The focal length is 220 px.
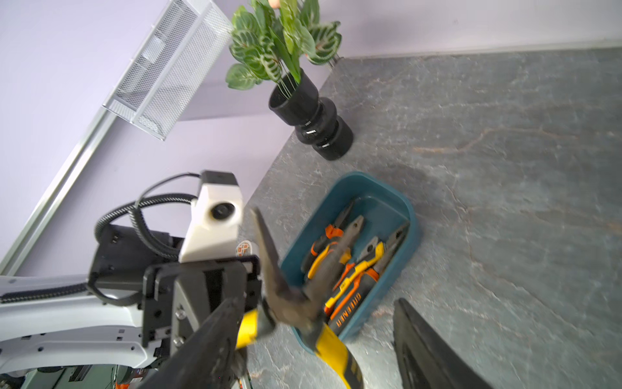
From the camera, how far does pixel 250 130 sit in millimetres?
669

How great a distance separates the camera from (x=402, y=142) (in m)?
0.41

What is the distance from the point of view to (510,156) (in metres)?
0.29

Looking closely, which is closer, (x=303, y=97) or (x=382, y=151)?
(x=303, y=97)

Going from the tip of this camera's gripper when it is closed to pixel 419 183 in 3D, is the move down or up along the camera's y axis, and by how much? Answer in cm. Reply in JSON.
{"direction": "up", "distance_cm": 5.9}

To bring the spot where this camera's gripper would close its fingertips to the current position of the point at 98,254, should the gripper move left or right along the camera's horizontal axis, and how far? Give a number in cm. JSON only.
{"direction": "left", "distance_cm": 21.6}

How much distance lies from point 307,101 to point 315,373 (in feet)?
1.40

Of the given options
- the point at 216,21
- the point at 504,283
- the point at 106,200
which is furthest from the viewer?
the point at 106,200

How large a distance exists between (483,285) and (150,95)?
1.922 ft

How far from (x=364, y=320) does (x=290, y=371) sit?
17.3cm

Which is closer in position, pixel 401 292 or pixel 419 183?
pixel 401 292

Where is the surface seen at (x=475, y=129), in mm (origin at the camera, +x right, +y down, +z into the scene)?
(252, -86, 336)

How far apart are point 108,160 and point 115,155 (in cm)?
1.8

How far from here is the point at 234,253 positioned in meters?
0.21

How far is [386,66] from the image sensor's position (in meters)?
0.53

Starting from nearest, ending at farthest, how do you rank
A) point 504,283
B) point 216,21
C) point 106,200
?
point 504,283, point 216,21, point 106,200

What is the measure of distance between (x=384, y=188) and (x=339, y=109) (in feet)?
1.07

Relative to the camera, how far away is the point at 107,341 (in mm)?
257

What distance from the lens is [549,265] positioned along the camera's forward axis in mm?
232

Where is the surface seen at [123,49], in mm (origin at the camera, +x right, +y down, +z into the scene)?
(-406, -279, 466)

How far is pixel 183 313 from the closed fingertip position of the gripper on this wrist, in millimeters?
135

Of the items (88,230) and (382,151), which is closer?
(382,151)

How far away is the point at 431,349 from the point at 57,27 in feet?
2.31

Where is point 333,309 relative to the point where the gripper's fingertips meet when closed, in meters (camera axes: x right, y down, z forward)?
(0.030, 0.109, 0.214)

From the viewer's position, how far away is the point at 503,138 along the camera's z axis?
1.009 feet

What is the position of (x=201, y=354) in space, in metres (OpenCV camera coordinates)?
(-0.033, 0.046, 0.065)

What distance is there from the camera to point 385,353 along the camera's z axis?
0.967 feet
